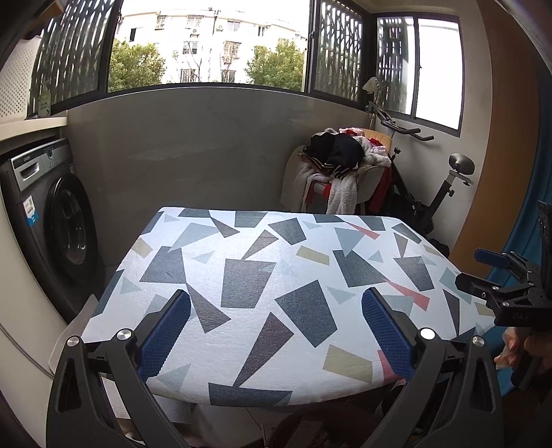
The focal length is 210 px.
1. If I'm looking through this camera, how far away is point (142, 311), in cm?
32.2 cm
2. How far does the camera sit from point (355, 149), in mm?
1065 mm
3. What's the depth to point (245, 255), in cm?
51.0 cm
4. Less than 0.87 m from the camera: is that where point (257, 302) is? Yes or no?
yes
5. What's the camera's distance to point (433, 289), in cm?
41.6 cm
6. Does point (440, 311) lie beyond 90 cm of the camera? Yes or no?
no
